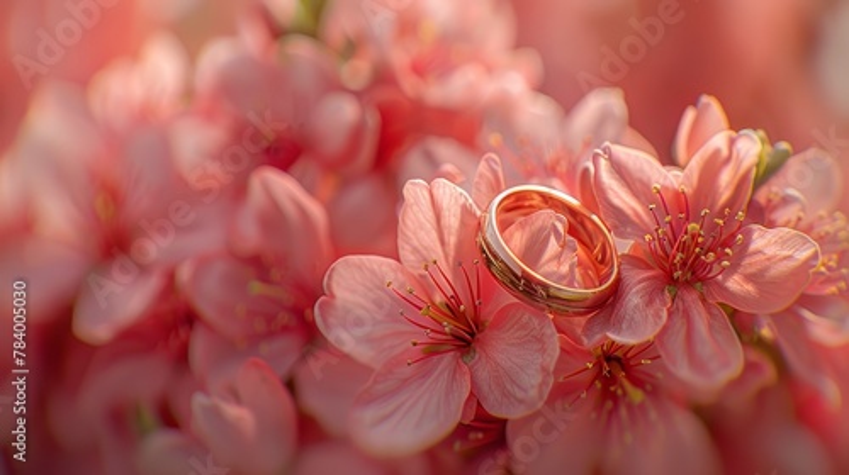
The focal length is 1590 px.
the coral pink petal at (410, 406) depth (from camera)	222 millimeters
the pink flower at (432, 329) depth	229 millimeters
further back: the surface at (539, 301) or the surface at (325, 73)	the surface at (325, 73)
